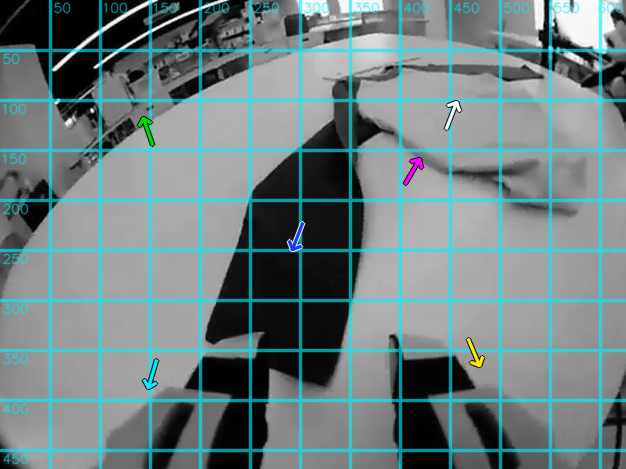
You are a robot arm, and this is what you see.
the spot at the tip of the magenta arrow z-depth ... 21.9 cm.
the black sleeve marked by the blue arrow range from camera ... 18.6 cm.
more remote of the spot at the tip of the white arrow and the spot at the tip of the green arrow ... The spot at the tip of the green arrow.
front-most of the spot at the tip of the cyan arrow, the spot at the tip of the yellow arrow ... The spot at the tip of the yellow arrow.
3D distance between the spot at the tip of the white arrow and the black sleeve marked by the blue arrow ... 30.8 cm.
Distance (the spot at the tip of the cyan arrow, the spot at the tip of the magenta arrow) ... 30.7 cm.
